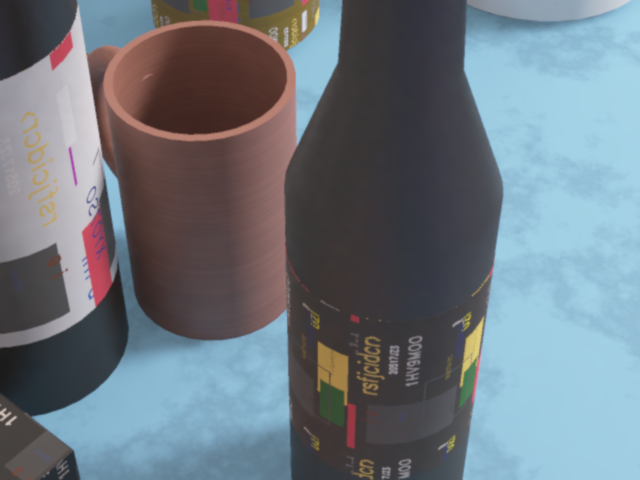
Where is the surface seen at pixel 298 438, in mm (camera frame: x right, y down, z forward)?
(-7, 64, 415)

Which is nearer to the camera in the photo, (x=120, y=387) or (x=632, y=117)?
(x=120, y=387)

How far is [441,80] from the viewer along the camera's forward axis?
31.1cm

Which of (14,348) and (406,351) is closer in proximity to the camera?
(406,351)

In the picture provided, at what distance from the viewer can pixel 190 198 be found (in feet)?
1.442

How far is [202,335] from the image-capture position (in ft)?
1.611

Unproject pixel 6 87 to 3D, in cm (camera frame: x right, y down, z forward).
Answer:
(-8.9, -4.3, 36.7)

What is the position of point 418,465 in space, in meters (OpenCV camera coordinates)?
(0.031, 0.070, 0.400)

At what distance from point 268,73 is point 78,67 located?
93 millimetres

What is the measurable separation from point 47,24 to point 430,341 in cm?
14.1

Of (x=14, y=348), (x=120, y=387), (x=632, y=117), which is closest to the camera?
(x=14, y=348)

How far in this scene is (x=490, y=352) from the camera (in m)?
0.489

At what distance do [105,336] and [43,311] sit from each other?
0.127ft

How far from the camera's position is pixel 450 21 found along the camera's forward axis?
30.1 centimetres

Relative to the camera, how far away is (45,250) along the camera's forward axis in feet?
1.363

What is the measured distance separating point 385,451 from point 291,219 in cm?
8.7

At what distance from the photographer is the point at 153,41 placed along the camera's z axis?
0.462 m

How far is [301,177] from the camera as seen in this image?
0.340 meters

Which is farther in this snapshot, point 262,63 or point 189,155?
point 262,63

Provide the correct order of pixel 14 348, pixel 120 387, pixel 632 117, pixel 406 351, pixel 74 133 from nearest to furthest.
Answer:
pixel 406 351 < pixel 74 133 < pixel 14 348 < pixel 120 387 < pixel 632 117

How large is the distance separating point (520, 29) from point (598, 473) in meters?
0.259

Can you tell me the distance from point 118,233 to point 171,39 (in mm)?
101

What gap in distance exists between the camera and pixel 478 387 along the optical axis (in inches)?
18.80
